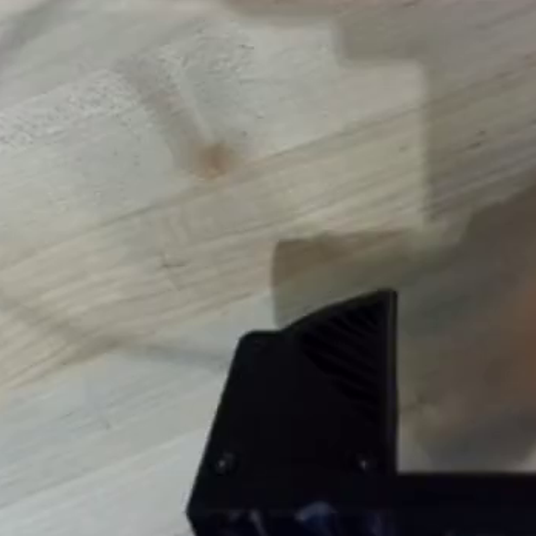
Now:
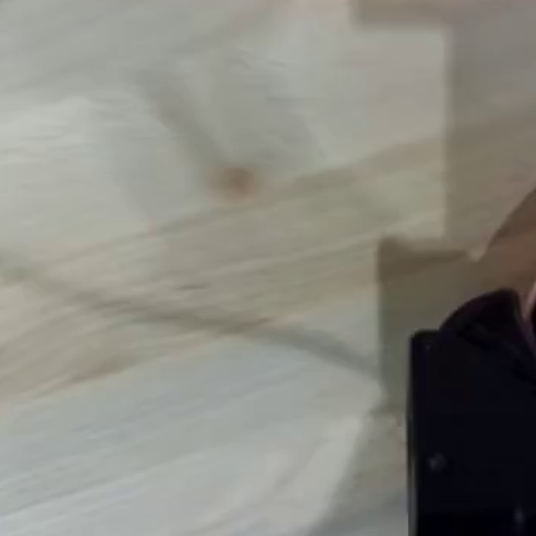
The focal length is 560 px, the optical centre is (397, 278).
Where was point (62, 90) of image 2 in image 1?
[46, 79]
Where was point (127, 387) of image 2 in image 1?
[114, 370]
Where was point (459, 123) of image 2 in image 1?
[418, 97]
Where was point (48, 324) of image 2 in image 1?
[36, 308]
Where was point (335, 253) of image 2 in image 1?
[309, 227]
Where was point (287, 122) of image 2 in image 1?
[257, 102]
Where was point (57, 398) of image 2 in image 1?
[46, 384]
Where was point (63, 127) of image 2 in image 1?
[48, 114]
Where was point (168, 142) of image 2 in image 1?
[147, 125]
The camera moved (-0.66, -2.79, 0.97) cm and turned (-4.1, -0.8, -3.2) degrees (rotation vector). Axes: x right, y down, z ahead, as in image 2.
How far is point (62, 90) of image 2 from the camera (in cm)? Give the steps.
Same point in image 1: (46, 79)
Lens distortion: small
Corrected for the turn = (46, 79) rotated by (4.1, 0.8, 3.2) degrees = (60, 15)
Parallax in y = 15 - 90 = -75 px
Pixels from centre = 15 - 278 = -263 px
Depth = (focal length · move down - pixels from centre · move ahead) / parallax = (560 · (-2.79) - (-263) · 0.97) / (-75) = (-1562.4 - (-255.11)) / (-75) = -1307.29 / (-75) = 17.4 cm
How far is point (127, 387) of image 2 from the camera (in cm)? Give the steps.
Same point in image 1: (114, 370)
Lens distortion: small
Corrected for the turn = (114, 370) rotated by (4.1, 0.8, 3.2) degrees = (122, 313)
Parallax in y = 313 - 387 = -74 px
Pixels from centre = 313 - 278 = 35 px
Depth = (focal length · move down - pixels from centre · move ahead) / parallax = (560 · (-2.79) - 35 · 0.97) / (-74) = (-1562.4 - 33.95) / (-74) = -1596.35 / (-74) = 21.6 cm
